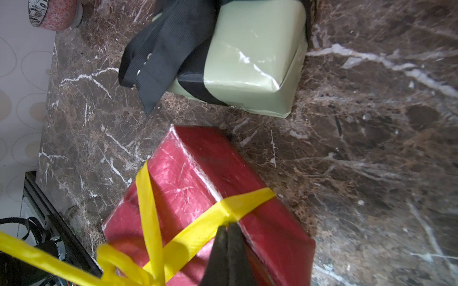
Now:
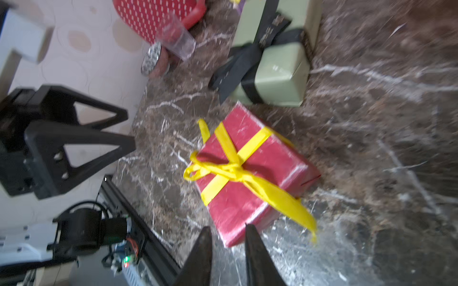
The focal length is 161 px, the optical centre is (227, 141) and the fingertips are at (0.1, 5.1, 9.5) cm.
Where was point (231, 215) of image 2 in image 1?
out of view
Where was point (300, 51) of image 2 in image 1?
[298, 22]
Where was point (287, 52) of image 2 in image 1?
[271, 21]
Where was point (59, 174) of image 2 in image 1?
out of view
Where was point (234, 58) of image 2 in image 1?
[161, 19]
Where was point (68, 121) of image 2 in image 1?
out of view
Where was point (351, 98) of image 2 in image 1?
[373, 118]
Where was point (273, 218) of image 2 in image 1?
out of view
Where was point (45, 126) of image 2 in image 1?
out of view
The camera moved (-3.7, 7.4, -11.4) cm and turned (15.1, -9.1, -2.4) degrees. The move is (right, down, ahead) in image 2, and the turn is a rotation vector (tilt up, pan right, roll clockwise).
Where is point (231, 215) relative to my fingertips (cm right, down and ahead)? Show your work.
In image 1: out of view, so can't triangulate
Depth by eye ≈ 19.5 cm
Right of the camera ≈ 0.4 cm
Down from the camera ≈ 8.3 cm
From the fingertips = (right, down, depth) - fingertips = (0.4, 8.3, 19.5) - (0.1, 5.1, 9.5) = (0.3, 3.2, 10.0) cm
Is that point where the fingertips would close? no
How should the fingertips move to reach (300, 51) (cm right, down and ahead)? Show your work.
In image 1: (298, 22)
Lens distortion: small, but non-square pixels can throw off triangulation
Depth by eye ≈ 21.2 cm
Right of the camera ≈ 9.6 cm
Down from the camera ≈ -11.1 cm
From the fingertips = (right, down, depth) - fingertips = (9.6, -11.1, 21.2) - (0.1, 5.1, 9.5) = (9.5, -16.2, 11.7) cm
Is that point where the fingertips would close? no
